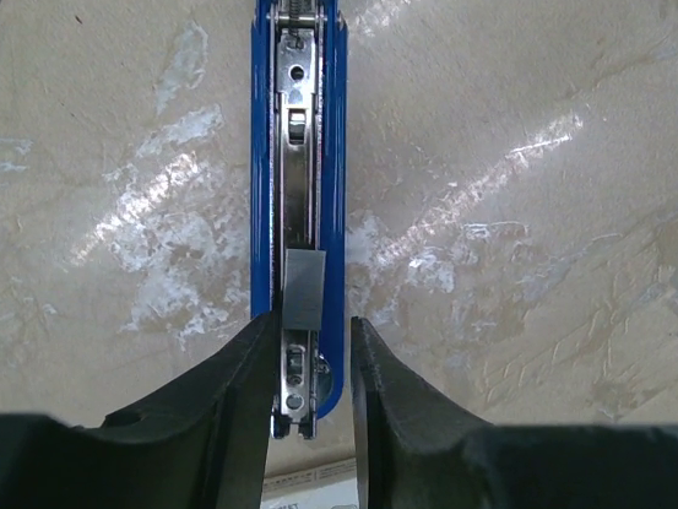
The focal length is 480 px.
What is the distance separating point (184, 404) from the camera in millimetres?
79

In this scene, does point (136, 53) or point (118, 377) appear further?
point (118, 377)

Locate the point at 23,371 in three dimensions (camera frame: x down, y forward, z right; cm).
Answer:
(4.7, 19.2, -12.7)

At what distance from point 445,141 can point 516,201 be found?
3.6cm

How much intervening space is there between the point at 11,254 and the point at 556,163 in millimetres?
208

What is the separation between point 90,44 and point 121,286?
87 millimetres

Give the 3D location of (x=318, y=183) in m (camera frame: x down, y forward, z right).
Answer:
(-0.022, 0.147, -0.006)

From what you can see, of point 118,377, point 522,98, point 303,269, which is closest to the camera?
point 303,269

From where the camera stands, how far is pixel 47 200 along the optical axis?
0.17 m

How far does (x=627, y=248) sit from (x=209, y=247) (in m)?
0.16

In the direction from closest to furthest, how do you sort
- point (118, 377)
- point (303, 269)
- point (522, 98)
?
point (303, 269)
point (522, 98)
point (118, 377)

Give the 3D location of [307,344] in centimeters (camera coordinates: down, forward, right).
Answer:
(2.9, 15.7, -1.0)

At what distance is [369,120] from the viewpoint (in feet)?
0.56

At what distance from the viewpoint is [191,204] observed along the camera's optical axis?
17.7 cm

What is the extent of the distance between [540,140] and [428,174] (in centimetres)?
4.3

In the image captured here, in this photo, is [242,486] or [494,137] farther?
[494,137]

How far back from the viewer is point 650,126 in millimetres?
174

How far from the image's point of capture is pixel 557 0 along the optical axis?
0.532ft

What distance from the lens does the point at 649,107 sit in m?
0.17

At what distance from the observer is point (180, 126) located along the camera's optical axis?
16.9 cm

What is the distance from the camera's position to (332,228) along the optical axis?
156 millimetres

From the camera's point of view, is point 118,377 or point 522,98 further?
point 118,377

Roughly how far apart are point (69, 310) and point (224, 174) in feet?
0.27
